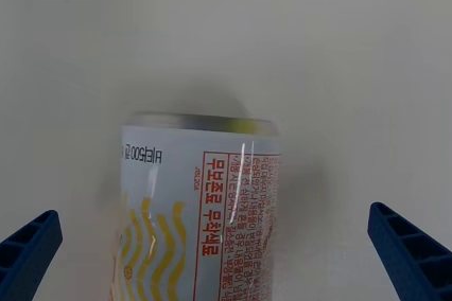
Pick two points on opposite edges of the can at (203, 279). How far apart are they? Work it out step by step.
Actual span ≈ 4.7 cm
Edge pixels: (112, 272), (271, 285)
Span in the image = √((271 − 112)² + (285 − 272)²) = 160 px
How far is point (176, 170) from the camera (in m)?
0.114
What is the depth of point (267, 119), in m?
0.168
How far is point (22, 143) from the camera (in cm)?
15.4
